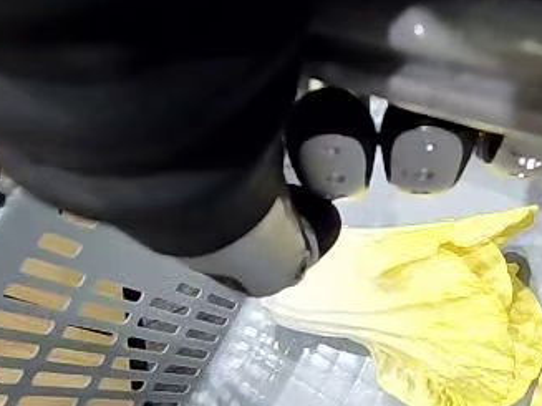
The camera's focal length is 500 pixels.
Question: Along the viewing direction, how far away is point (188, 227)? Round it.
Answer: 7 cm

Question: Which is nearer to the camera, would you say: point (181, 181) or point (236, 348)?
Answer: point (181, 181)

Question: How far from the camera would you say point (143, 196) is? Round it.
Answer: 6 cm

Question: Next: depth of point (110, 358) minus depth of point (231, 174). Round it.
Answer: 26 cm

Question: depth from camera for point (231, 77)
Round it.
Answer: 6 cm

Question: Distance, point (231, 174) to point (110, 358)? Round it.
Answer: 29 cm

